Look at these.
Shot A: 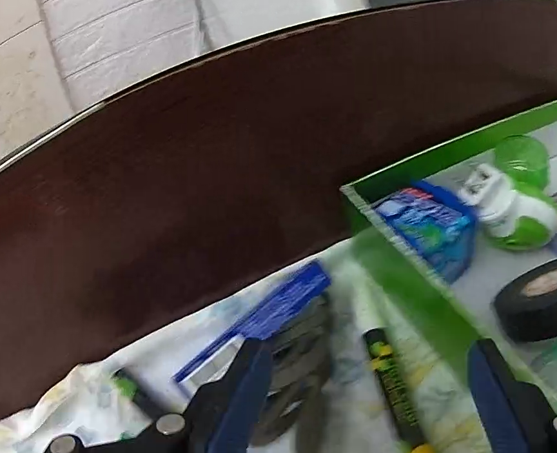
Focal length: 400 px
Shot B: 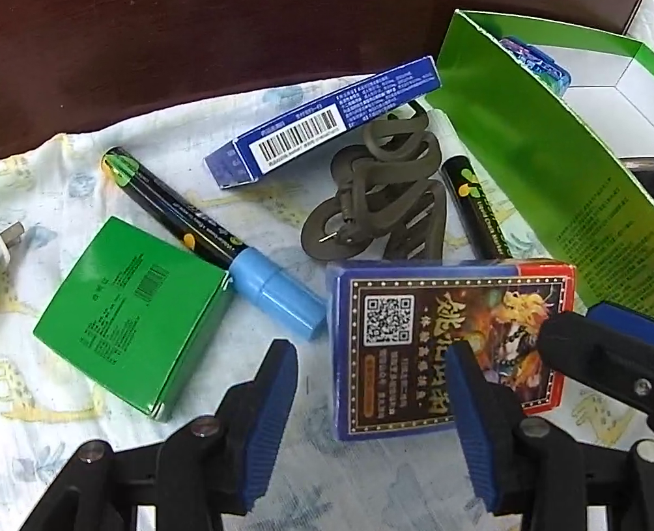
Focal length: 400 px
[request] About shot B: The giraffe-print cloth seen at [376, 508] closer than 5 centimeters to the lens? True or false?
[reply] false
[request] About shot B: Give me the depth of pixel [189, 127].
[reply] Estimated at 18.7 centimeters.
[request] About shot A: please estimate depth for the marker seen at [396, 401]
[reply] I'd estimate 18.9 centimeters.
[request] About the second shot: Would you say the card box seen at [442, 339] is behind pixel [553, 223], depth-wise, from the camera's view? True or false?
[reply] false
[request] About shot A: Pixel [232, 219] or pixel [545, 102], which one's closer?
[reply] Pixel [232, 219] is nearer.
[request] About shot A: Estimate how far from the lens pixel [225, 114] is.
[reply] Its depth is about 20.4 centimeters.
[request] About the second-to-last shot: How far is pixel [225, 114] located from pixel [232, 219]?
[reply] Just about 6.5 centimeters.
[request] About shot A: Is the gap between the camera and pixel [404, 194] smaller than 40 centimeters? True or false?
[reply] true
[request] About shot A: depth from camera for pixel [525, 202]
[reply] Around 21.7 centimeters.
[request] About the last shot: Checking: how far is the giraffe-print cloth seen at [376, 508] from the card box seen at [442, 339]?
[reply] I get 6.6 centimeters.
